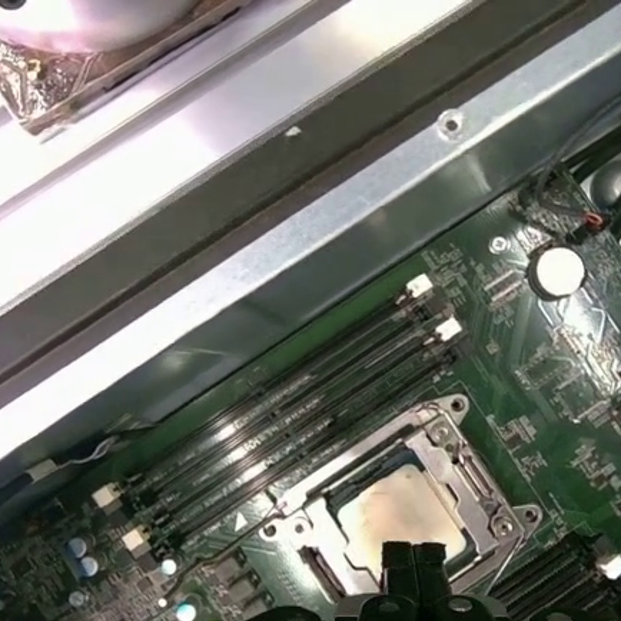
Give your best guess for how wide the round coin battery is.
0.9 inches

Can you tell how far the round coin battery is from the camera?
9.3 inches

